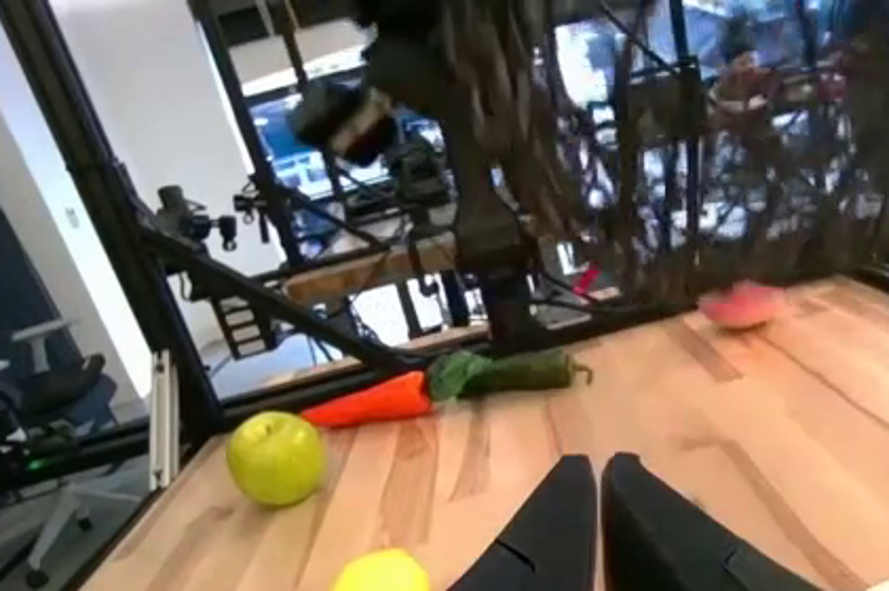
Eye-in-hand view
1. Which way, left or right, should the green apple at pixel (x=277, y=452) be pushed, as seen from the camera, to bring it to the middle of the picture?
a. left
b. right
b
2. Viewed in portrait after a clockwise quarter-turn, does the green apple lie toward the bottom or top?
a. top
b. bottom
a
